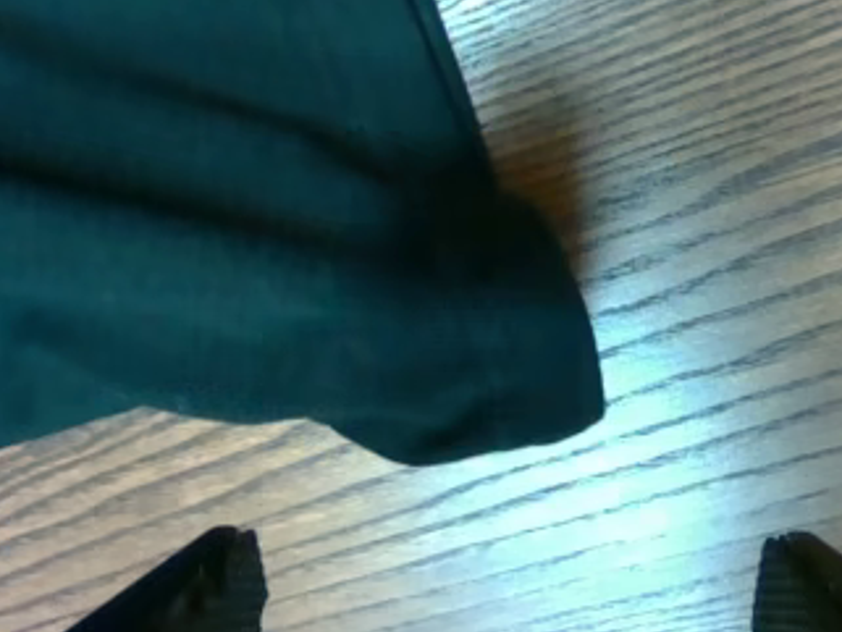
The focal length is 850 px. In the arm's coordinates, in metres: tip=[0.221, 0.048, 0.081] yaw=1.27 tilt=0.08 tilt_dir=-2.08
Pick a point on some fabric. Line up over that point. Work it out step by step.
Fabric: at (85, 184)
Where the gripper would land: (541, 262)
Offset right in the image ≈ -0.093 m
Offset up in the image ≈ 0.015 m
Image right, in the arm's axes = (cos(yaw), sin(yaw)) = (cos(1.27), sin(1.27)) = (0.296, 0.955)
Image up, in the arm's axes = (-sin(yaw), cos(yaw)) = (-0.955, 0.296)
Move = offset right × image right + offset up × image up = -0.093 × (0.296, 0.955) + 0.015 × (-0.955, 0.296) = (-0.042, -0.084) m
Goal = tip + move = (0.221, 0.048) + (-0.042, -0.084) = (0.179, -0.036) m
Distance to move = √((-0.042)² + (-0.084)²) = 0.094 m
Lined up before the move (within 0.02 m)? 0.094 ≥ 0.02, so no
